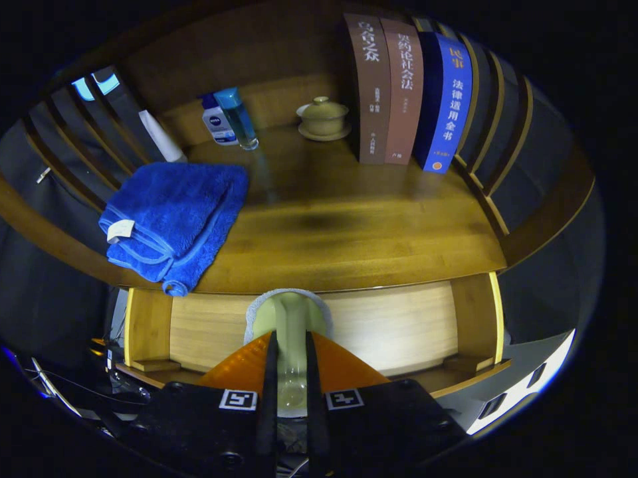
measured depth of the open drawer at [394, 325]: 11 inches
the spot at pixel [176, 213] depth: 8 inches
the folded blue towel at [171, 222] z-depth: 7 inches
the saucer at [324, 138] observed depth: 12 inches
lens-to-counter at [341, 232] distance: 9 inches
